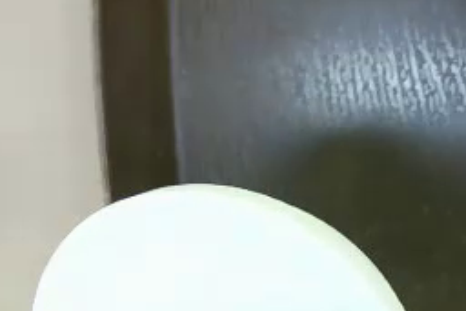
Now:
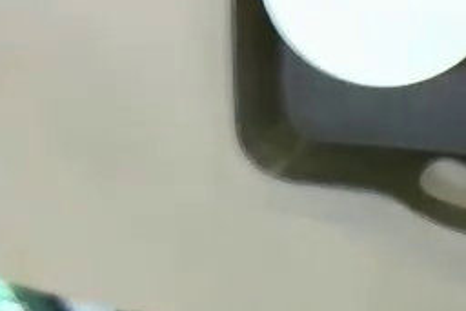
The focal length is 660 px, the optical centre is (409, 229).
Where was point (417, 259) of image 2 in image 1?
out of view
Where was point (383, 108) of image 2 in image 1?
out of view
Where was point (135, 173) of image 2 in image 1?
out of view
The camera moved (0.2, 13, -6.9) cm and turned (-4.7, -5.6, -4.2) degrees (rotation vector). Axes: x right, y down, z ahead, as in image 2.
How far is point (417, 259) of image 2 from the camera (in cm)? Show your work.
In image 1: out of view, so can't triangulate
Depth ≈ 37.5 cm
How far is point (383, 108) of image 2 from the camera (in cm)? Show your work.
In image 1: out of view, so can't triangulate
Depth ≈ 34.4 cm
